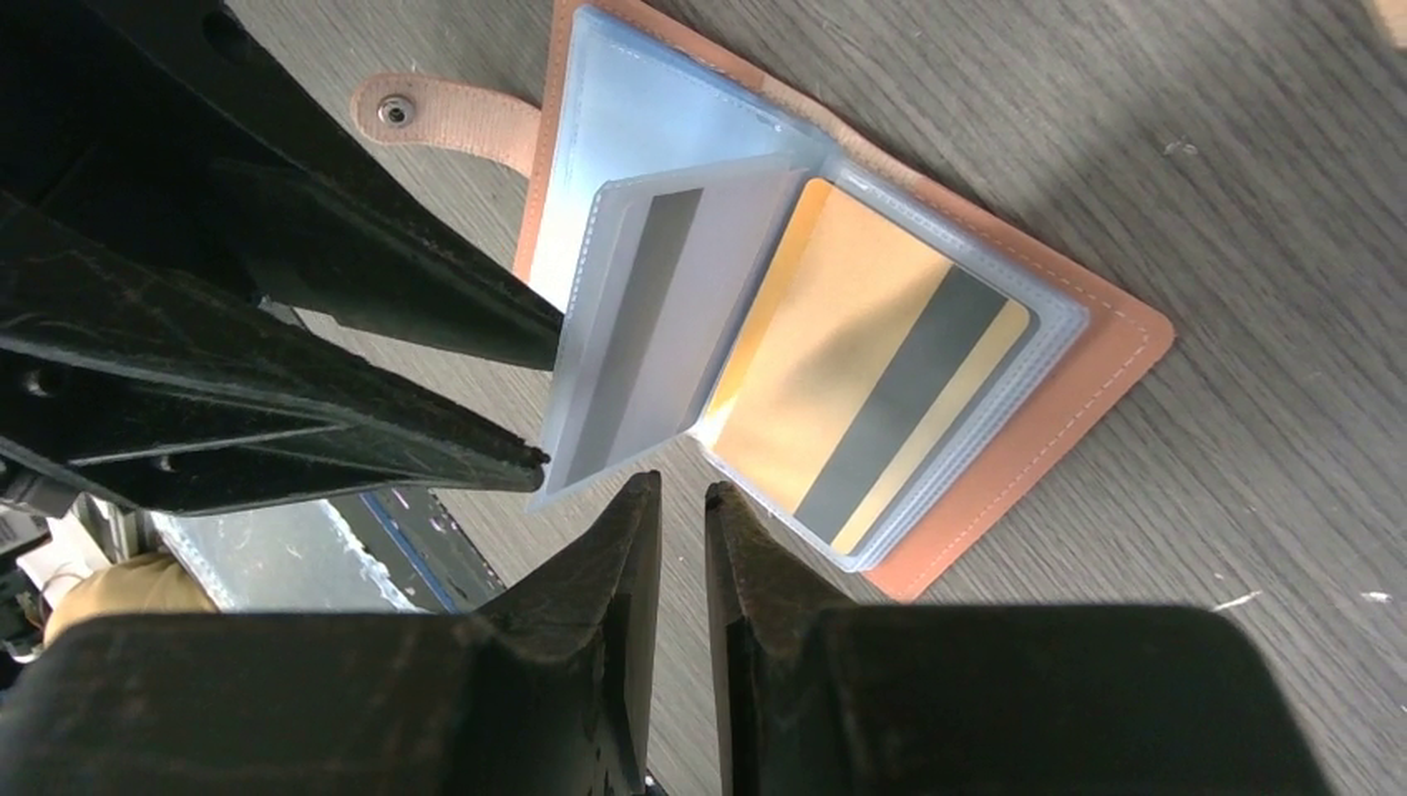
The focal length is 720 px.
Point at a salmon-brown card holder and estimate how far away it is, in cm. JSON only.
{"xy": [886, 365], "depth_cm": 15.9}
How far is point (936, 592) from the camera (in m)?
0.195
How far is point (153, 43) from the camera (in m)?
0.104
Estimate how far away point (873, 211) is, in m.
0.147
